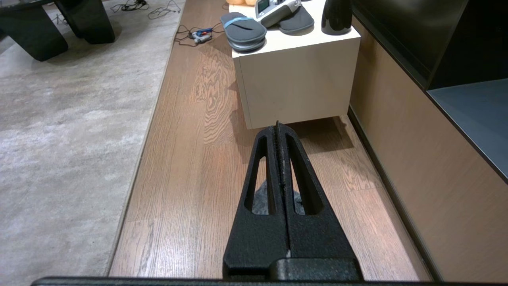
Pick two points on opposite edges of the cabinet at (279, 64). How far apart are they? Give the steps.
Physical size ≈ 38.0 cm
Edges: (235, 71), (357, 53)
Apparent size = √((357 − 235)² + (71 − 53)²) = 123 px
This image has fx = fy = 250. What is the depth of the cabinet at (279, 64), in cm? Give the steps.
Depth = focal length × physical size / apparent size = 250 × 38.0 / 123 = 77.2 cm
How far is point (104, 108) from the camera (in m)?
1.327
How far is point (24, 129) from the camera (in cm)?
128.8
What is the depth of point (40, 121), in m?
1.319
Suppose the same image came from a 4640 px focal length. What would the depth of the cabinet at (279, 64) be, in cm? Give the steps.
Depth = focal length × physical size / apparent size = 4640 × 38.0 / 123 = 1433.5 cm
